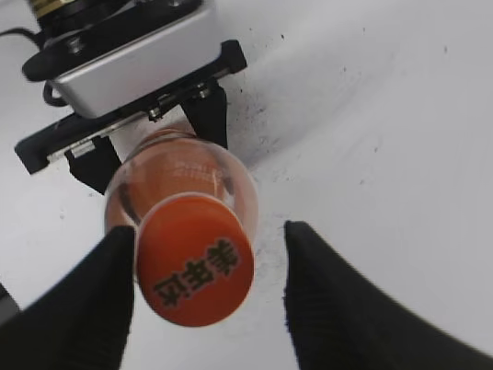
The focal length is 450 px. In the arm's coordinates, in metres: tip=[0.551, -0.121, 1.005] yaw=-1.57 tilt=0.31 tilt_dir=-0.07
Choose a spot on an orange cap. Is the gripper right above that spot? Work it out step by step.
Orange cap: at (194, 260)
Spot straight below the gripper: (212, 259)
Gap right in the picture: about -0.004 m
Gap up in the picture: about 0.003 m
Picture right, in the arm's axes = (cos(yaw), sin(yaw)) = (cos(-1.57), sin(-1.57)) = (0.001, -1.000)
Picture up, in the arm's axes = (-sin(yaw), cos(yaw)) = (1.000, 0.001)
Move = gap right * picture right + gap up * picture up = -0.004 * (0.001, -1.000) + 0.003 * (1.000, 0.001) = (0.003, 0.004) m
Target = tip + move = (0.551, -0.121) + (0.003, 0.004) = (0.554, -0.117) m
Length of the move = sqrt(0.003^2 + 0.004^2) = 0.005 m
Lined up (within 0.02 m)? 0.005 < 0.02, so yes
